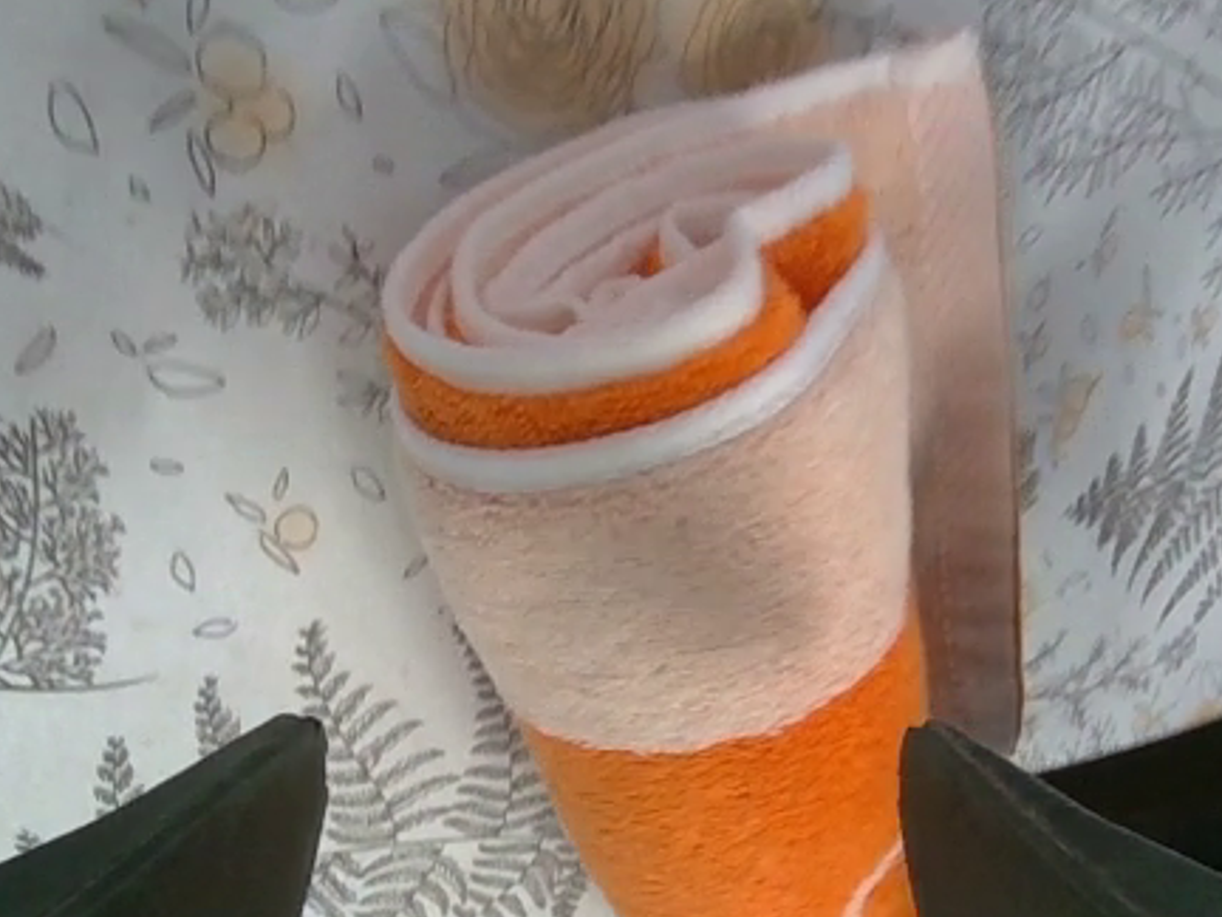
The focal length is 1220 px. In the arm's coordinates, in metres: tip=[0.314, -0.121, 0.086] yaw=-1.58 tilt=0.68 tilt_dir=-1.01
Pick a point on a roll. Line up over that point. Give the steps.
Roll: at (700, 541)
Spot straight below the gripper: (493, 633)
Gap right in the picture ~ 0.021 m
Gap up in the picture ~ 0.017 m
Picture right, in the arm's axes = (cos(yaw), sin(yaw)) = (cos(-1.58), sin(-1.58)) = (-0.009, -1.000)
Picture up, in the arm's axes = (-sin(yaw), cos(yaw)) = (1.000, -0.009)
Move = gap right * picture right + gap up * picture up = 0.021 * (-0.009, -1.000) + 0.017 * (1.000, -0.009) = (0.017, -0.021) m
Target = tip + move = (0.314, -0.121) + (0.017, -0.021) = (0.331, -0.142) m
Distance to move = sqrt(0.017**2 + (-0.021)**2) = 0.027 m
Lined up before moving (within 0.02 m)? 0.027 >= 0.02, so no
